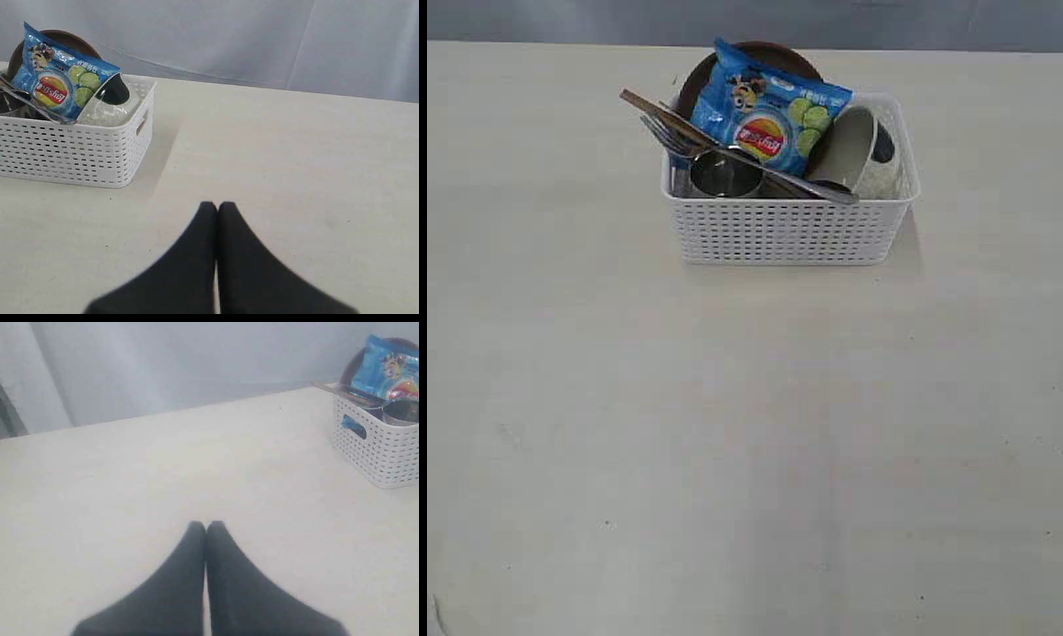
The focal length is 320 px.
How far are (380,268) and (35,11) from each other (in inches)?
38.89

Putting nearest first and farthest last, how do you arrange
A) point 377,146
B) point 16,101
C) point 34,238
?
point 34,238
point 16,101
point 377,146

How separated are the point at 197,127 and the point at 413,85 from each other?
0.66 meters

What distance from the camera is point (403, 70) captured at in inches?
33.11

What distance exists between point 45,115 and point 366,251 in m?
0.37

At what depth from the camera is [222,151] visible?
0.47m

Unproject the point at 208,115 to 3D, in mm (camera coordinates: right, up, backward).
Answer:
(0, 50, -552)

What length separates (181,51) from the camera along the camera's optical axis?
0.91m

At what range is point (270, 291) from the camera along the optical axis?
62 millimetres

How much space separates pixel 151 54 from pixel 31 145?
625 millimetres

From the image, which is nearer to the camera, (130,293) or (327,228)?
(130,293)

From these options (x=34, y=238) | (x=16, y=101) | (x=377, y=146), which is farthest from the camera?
(x=377, y=146)

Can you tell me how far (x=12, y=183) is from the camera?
0.39m

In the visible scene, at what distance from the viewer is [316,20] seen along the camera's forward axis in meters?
0.81

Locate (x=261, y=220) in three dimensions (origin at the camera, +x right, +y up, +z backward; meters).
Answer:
(0.058, -0.083, -0.357)

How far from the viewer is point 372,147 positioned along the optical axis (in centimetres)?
49.5

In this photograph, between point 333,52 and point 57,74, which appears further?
point 333,52

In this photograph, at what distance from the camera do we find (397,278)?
12.04 inches

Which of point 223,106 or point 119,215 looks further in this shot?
point 223,106

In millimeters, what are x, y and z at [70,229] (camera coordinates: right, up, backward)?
(-142, -87, -335)

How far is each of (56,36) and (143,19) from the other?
0.49 m

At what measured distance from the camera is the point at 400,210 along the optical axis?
38.2 cm

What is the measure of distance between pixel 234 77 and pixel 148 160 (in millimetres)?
557
